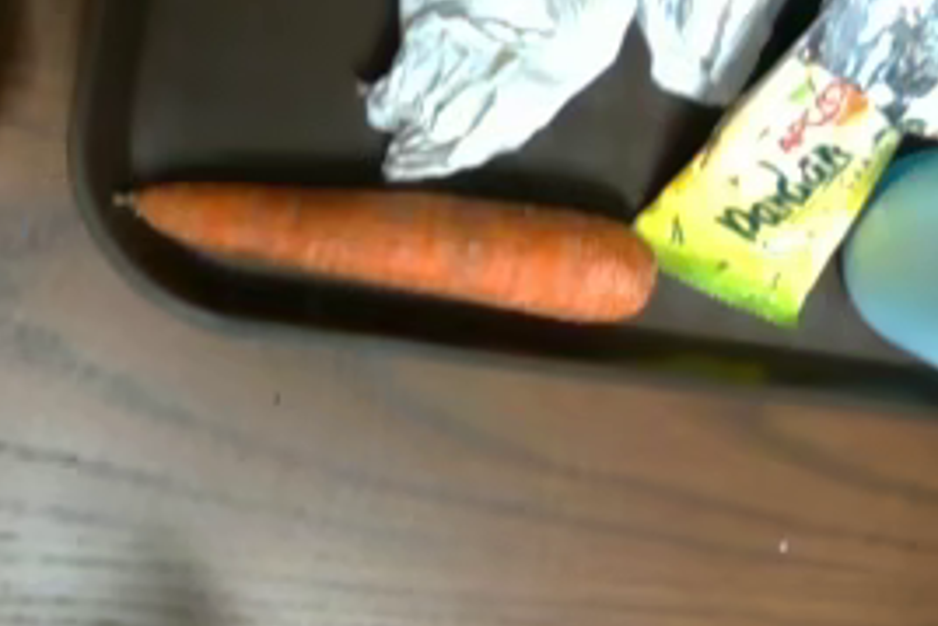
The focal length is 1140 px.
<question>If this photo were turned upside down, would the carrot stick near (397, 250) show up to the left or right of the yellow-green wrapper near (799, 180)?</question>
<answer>right</answer>
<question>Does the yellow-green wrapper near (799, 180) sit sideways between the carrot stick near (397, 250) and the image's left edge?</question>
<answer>no</answer>
